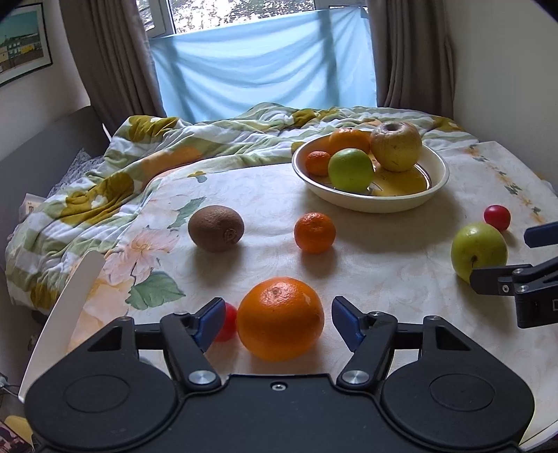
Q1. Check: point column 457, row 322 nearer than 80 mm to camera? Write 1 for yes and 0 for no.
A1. 0

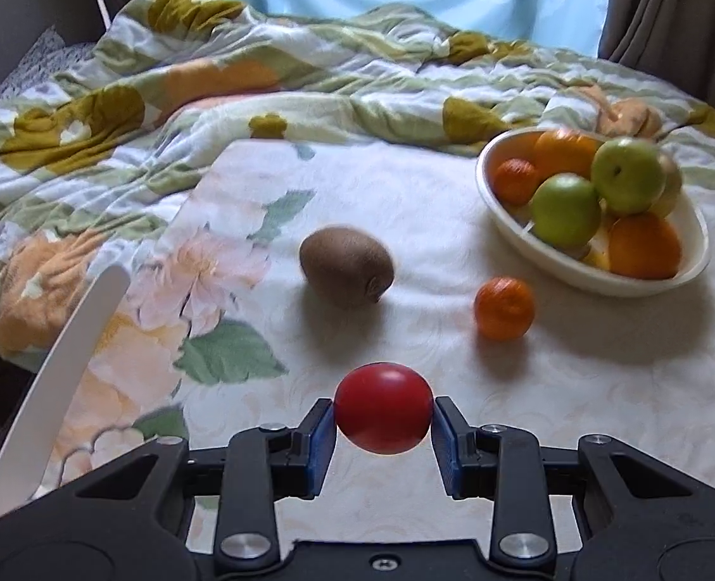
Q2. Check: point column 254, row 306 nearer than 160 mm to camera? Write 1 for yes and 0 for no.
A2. 0

